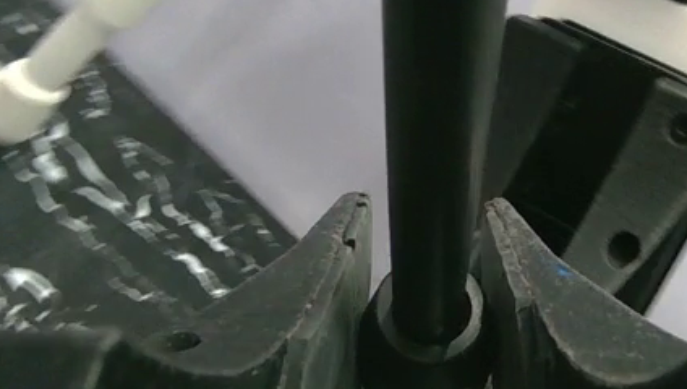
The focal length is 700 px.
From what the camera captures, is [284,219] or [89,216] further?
[284,219]

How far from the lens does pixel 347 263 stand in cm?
10.8

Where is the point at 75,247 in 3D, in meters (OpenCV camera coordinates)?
(-0.157, 0.030, 0.443)

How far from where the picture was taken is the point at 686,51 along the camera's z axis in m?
0.177

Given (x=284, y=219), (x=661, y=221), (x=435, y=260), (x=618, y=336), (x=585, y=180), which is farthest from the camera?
(x=284, y=219)

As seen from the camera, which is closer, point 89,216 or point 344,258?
point 344,258

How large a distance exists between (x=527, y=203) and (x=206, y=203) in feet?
1.293

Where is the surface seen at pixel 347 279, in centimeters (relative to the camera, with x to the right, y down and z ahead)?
(0.1, 1.2, 10.5)

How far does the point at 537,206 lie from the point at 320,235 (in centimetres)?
9.3

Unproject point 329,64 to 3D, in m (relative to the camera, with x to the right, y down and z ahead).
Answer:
(-0.010, -0.106, 0.567)

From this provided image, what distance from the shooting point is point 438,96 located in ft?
0.243

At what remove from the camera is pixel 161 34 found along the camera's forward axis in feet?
1.949

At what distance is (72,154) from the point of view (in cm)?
48.9

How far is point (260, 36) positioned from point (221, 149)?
10.3 centimetres

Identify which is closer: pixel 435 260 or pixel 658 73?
pixel 435 260

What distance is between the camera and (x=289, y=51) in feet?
1.874

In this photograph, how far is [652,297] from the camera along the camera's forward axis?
7.61 inches

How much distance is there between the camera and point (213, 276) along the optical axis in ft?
1.676

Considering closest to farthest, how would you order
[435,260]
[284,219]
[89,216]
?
[435,260], [89,216], [284,219]

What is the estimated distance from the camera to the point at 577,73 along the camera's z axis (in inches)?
7.04

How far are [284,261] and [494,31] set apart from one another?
52 millimetres

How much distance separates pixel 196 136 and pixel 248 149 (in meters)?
0.044

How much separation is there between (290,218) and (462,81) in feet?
1.807
